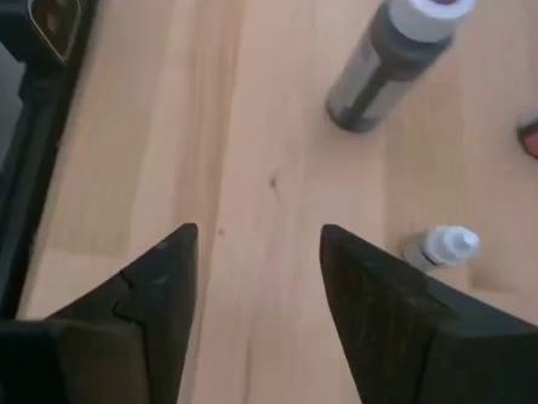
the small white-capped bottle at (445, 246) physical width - 1.8cm
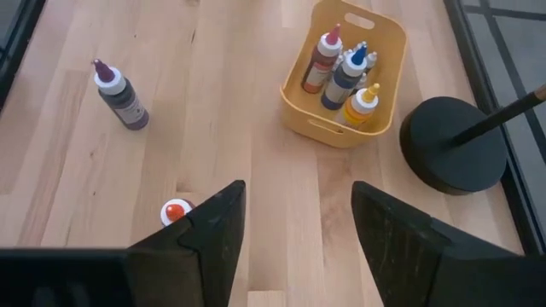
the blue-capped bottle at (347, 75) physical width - 3.0cm
